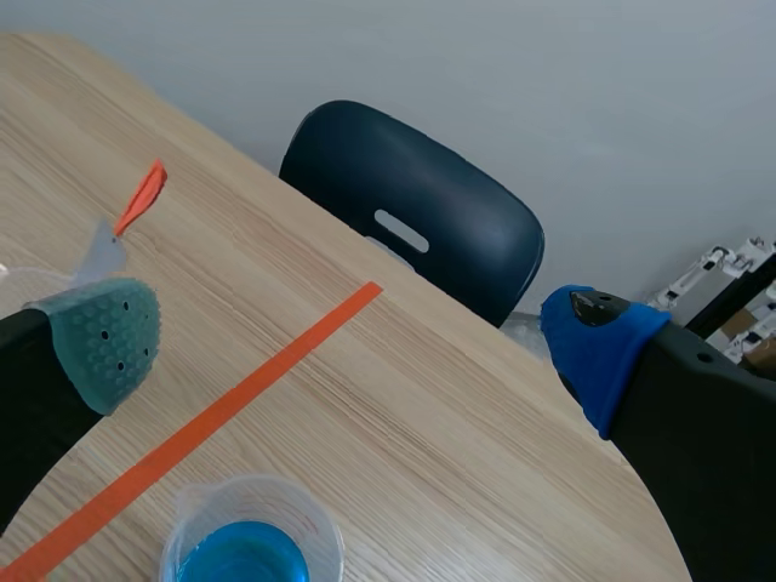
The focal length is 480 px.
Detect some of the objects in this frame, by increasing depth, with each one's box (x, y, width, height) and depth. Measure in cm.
- orange tape strip: [0, 283, 382, 299]; 28.7 cm
- clear plastic container: [160, 475, 184, 107]; 29.3 cm
- beaker with blue liquid: [160, 475, 184, 107]; 30.7 cm
- clear plastic container: [0, 264, 70, 55]; 32.4 cm
- dark blue chair: [280, 101, 264, 225]; 75.7 cm

